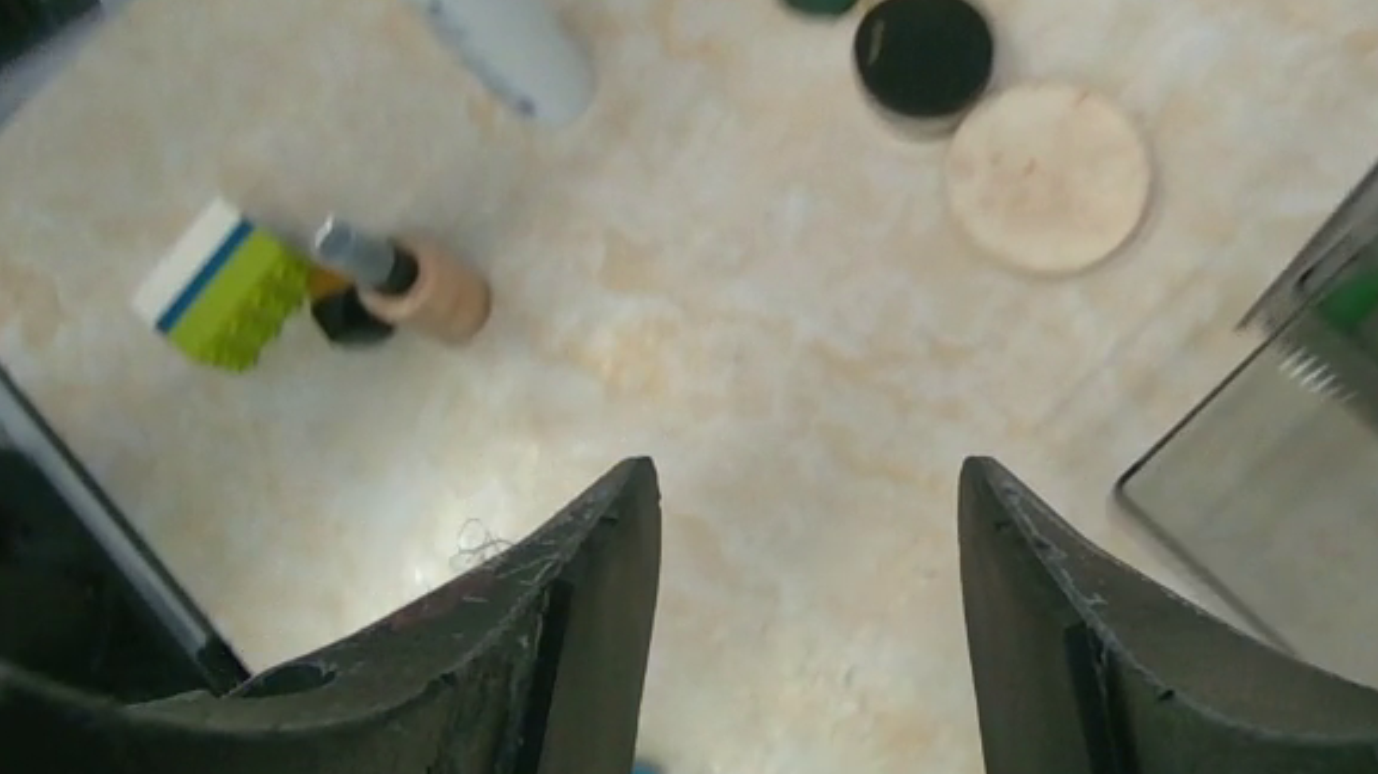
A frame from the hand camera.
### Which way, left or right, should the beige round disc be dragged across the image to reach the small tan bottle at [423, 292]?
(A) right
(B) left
(B) left

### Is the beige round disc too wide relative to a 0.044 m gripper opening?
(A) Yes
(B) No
(A) Yes

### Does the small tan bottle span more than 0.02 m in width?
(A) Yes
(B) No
(A) Yes

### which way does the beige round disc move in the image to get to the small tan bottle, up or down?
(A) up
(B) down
(B) down

